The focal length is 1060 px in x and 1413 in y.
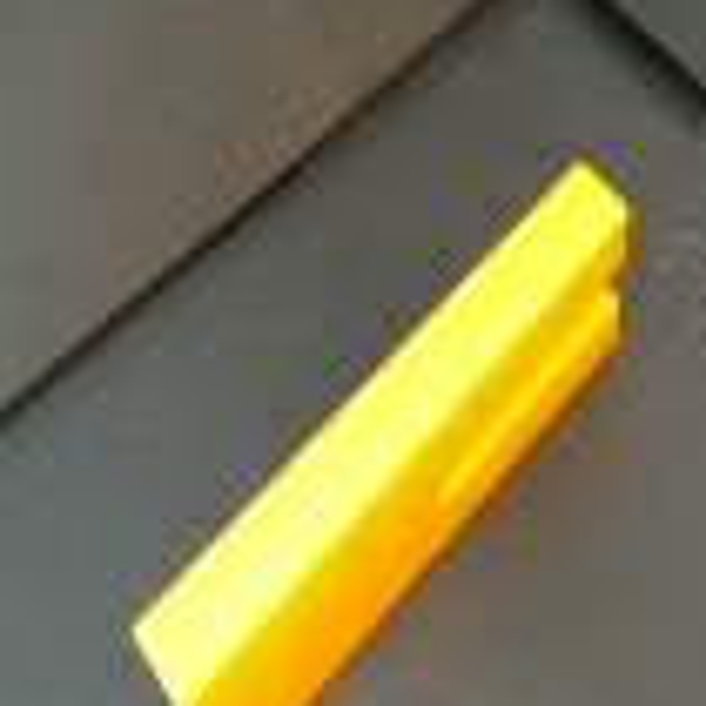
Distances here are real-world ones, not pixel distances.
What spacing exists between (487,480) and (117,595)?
4.23 inches

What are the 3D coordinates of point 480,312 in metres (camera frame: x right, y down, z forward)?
(0.034, -0.008, 0.276)

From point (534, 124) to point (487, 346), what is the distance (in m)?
0.12

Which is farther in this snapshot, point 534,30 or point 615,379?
point 534,30

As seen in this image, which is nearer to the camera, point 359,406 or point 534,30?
point 359,406

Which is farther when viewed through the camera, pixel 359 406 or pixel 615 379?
pixel 615 379

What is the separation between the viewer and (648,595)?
0.959ft

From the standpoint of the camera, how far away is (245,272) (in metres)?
0.36

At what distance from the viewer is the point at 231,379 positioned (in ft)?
1.12

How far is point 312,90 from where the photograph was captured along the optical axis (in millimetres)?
365

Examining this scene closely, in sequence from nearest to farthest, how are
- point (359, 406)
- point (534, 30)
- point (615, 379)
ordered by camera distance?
point (359, 406) → point (615, 379) → point (534, 30)

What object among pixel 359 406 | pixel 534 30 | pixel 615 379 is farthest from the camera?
pixel 534 30

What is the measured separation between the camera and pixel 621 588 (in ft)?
0.97

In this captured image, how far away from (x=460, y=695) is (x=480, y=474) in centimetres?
4.5

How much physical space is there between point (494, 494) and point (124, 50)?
155 millimetres

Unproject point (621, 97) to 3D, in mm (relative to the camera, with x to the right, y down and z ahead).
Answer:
(98, -70, 370)

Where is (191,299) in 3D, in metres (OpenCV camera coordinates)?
(-0.051, -0.014, 0.355)

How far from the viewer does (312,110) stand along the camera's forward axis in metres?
0.36

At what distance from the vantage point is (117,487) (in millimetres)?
330

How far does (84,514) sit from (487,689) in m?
0.12

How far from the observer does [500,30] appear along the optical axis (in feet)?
1.28

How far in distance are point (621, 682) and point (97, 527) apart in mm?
155

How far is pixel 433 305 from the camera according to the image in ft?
1.12
